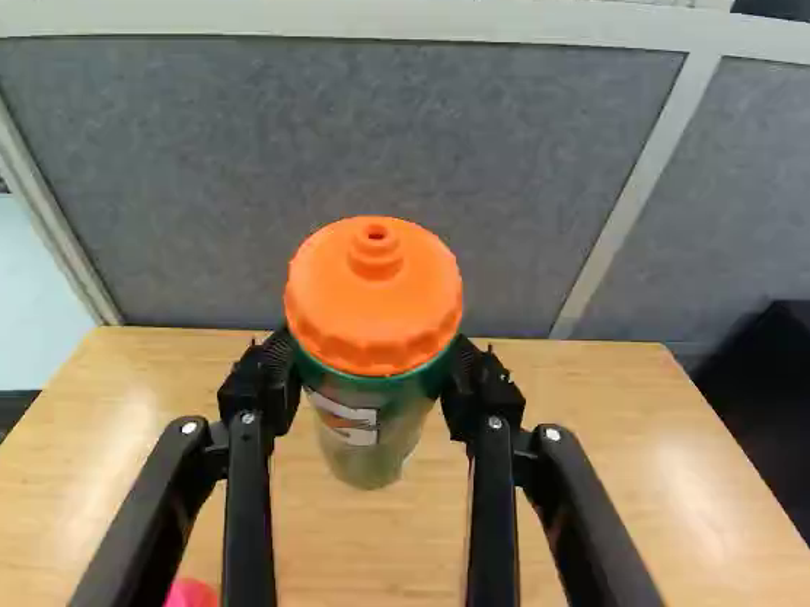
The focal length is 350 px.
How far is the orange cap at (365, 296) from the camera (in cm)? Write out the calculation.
Physical span: about 6.4 cm
Endpoints: (284, 296), (461, 296)
Apparent span = 461 - 284 = 177 px
Distance from the camera = focal length * physical span / apparent span = 350 * 6.4 / 177 = 12.7 cm
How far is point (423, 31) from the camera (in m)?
0.371
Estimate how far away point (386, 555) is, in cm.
39.4
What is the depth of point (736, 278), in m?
0.586
